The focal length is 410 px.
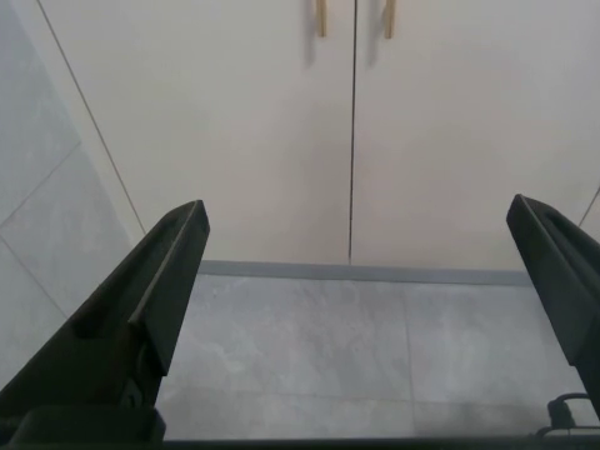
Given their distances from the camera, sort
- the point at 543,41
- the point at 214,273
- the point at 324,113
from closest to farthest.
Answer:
1. the point at 543,41
2. the point at 324,113
3. the point at 214,273

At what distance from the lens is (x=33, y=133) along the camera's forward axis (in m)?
0.608

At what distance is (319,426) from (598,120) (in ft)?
2.242

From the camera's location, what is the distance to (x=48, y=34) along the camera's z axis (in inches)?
22.95

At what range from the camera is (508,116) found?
57.1 cm

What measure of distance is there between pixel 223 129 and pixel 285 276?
1.451ft

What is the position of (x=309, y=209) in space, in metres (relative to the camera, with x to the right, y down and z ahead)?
(0.017, -0.029, 0.748)

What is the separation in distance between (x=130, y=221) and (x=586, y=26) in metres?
0.808

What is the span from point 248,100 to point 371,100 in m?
0.181

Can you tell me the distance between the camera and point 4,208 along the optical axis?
0.575m

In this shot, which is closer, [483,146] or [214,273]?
[483,146]

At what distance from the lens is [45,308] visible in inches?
25.89

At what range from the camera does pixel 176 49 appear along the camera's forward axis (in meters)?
0.569

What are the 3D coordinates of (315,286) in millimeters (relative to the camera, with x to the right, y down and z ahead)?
(37, 146, 968)

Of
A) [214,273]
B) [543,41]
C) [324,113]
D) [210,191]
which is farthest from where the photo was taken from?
[214,273]

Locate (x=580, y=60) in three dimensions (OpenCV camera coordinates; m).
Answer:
(0.365, -0.215, 0.505)

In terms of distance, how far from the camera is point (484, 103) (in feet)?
1.845

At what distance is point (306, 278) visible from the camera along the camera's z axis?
98.0 centimetres

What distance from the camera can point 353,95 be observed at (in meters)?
0.582

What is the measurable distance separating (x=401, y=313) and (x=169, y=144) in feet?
1.936

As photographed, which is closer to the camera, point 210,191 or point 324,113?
point 324,113

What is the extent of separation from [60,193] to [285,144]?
14.33 inches
